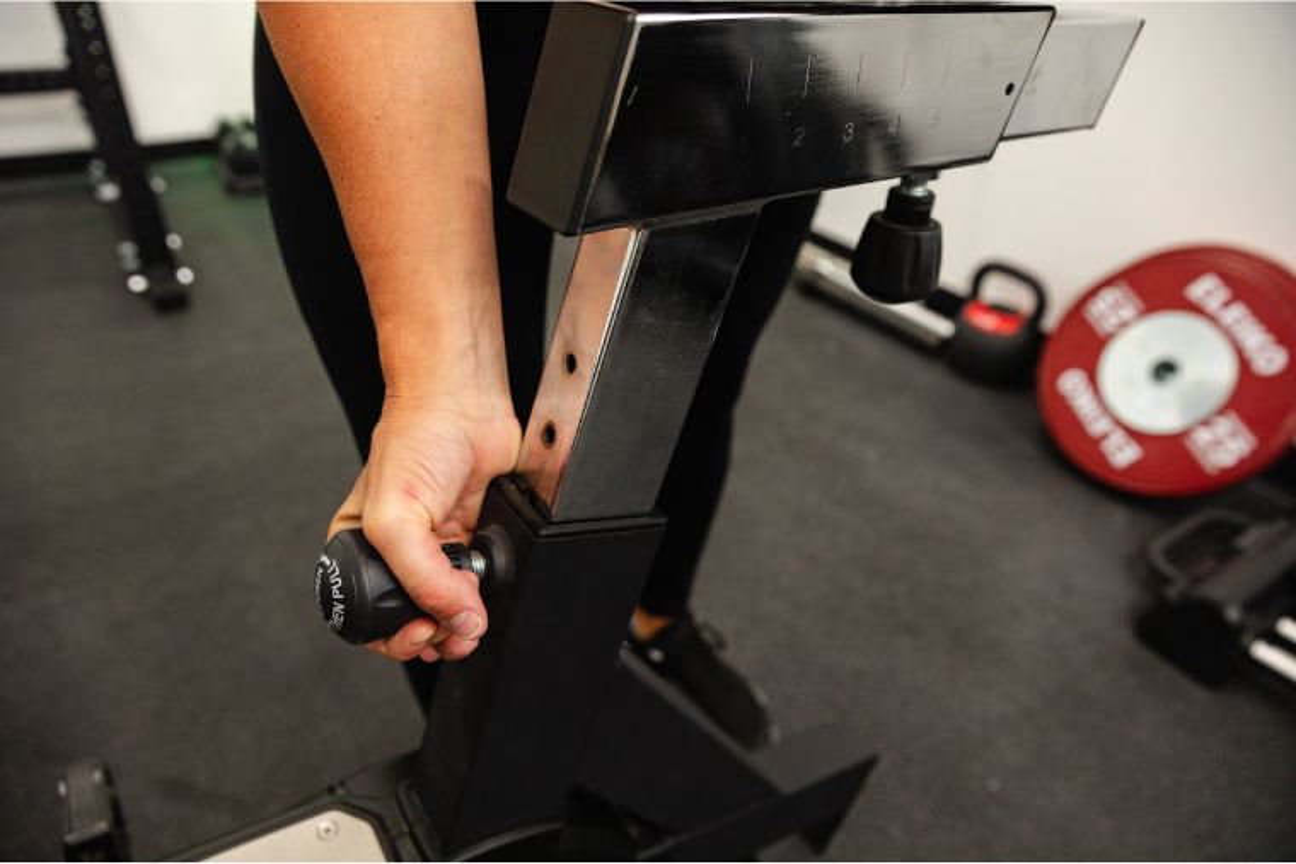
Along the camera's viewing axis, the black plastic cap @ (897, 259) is 0.53 meters out.
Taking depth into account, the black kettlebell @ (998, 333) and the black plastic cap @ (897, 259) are 1.45 meters apart.
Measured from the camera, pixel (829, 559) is 1.44 meters away.
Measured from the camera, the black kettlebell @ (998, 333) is 1.88 meters away.
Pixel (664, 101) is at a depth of 0.36 meters.
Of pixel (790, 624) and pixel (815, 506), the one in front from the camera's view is pixel (790, 624).
